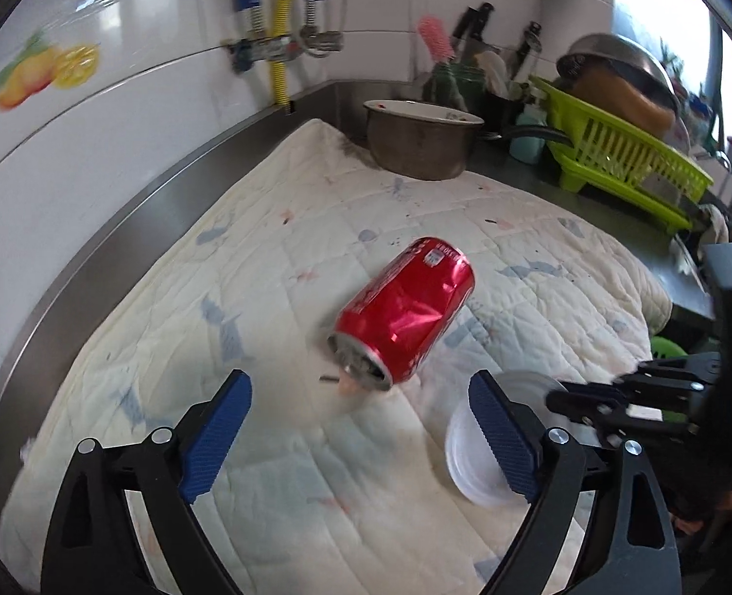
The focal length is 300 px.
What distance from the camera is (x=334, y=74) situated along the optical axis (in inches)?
18.30

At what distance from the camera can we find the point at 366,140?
0.50 m

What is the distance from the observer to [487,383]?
10.0 cm

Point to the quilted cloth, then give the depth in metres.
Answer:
(270,279), 0.280 metres

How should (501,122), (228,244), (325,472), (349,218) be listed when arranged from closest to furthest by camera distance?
(325,472), (228,244), (349,218), (501,122)

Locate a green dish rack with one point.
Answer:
(620, 153)

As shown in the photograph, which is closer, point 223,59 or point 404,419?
point 404,419

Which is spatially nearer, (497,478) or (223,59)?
(497,478)

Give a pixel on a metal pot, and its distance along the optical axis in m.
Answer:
[420, 138], 0.360 m

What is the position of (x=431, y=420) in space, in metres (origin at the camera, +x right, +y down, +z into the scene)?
(0.046, 0.086, 0.194)

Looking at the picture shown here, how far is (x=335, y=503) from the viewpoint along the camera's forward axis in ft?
0.52

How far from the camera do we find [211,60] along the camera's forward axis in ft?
0.70

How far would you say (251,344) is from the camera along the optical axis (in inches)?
9.19

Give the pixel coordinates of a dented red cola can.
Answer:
(401,312)

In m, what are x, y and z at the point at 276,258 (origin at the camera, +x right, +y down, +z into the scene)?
(-0.093, -0.040, 0.299)

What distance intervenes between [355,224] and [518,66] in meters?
0.62

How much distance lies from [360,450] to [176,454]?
141 mm

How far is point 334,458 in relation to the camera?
0.583 feet

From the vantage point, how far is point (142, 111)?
168 millimetres

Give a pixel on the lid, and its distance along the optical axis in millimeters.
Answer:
(469,458), 161 millimeters

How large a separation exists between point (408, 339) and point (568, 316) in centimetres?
18.9

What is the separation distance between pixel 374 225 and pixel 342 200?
0.224 ft
